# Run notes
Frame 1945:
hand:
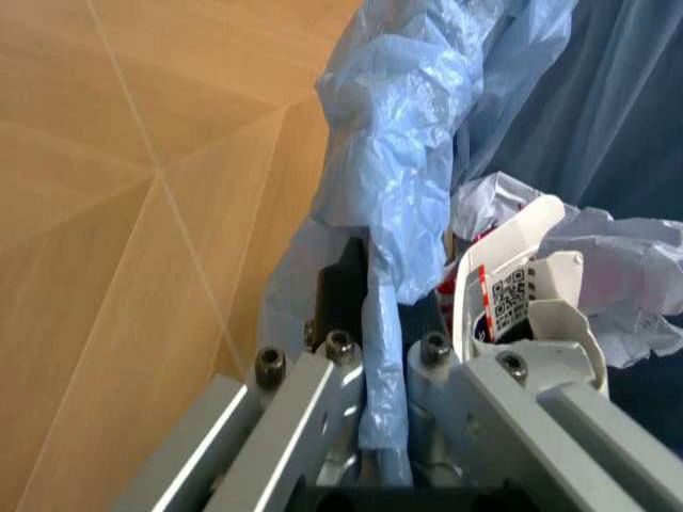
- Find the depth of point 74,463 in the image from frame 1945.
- 35.5 cm
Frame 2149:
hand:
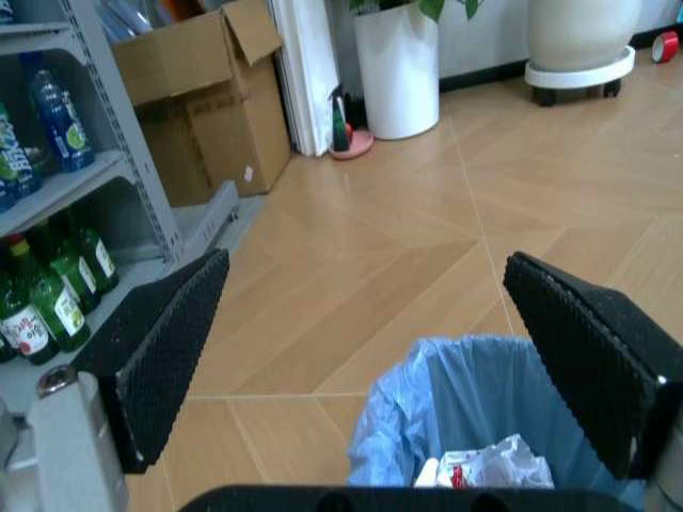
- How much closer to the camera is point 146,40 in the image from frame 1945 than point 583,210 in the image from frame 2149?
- 36.5 cm
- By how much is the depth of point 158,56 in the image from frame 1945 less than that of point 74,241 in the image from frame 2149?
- 29.8 cm
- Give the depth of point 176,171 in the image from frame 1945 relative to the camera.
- 48.9 cm
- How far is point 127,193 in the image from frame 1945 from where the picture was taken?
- 46.5 cm
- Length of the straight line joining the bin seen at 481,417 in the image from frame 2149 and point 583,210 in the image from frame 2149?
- 76.2 cm
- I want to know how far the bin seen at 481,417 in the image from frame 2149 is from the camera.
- 39.6 cm
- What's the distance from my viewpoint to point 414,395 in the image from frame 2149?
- 35.9 cm
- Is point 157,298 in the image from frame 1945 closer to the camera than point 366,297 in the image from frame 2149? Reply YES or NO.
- YES
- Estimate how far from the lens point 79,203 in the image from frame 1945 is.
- 45.1 cm
